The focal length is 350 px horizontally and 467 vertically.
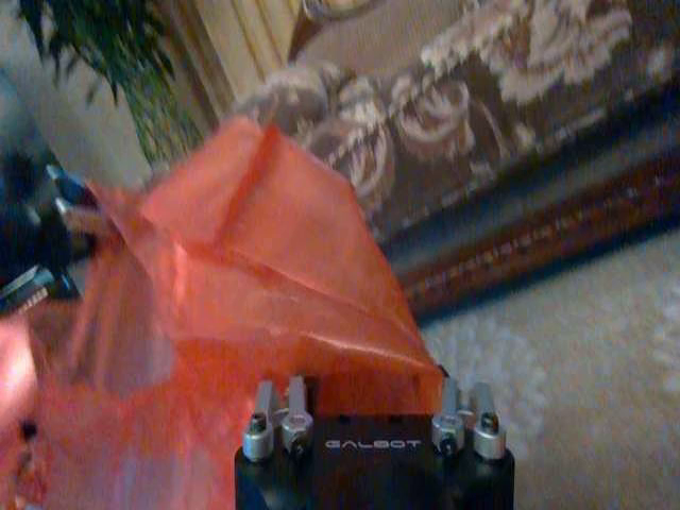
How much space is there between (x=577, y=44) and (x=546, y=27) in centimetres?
5.0

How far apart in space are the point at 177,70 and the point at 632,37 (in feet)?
8.47

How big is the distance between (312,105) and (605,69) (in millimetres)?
658

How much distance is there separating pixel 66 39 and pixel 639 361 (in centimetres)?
236.9

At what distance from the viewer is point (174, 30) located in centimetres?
228.3

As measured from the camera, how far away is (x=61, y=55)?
5.772 ft

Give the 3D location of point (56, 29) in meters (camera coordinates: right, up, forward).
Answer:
(-1.418, 0.858, 1.687)

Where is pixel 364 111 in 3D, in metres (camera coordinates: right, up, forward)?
(0.042, 0.230, 0.704)

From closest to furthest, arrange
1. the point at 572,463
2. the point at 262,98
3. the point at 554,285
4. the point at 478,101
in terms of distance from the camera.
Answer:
the point at 572,463, the point at 478,101, the point at 554,285, the point at 262,98

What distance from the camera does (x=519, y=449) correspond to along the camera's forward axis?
0.55m

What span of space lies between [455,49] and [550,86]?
16.5 centimetres

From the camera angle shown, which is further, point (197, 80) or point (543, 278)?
point (197, 80)

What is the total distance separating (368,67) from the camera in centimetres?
144.3

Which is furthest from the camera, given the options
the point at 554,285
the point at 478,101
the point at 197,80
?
the point at 197,80

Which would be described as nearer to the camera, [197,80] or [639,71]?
[639,71]

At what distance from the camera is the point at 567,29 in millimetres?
533

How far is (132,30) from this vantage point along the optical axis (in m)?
1.77

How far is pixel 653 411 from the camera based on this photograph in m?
0.47

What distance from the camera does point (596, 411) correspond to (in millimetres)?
516

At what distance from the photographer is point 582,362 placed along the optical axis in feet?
1.93

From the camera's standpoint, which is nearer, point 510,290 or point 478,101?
point 478,101

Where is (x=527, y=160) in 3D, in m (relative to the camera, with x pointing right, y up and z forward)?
(0.317, 0.131, 0.596)

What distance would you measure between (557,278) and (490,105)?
36.5 cm
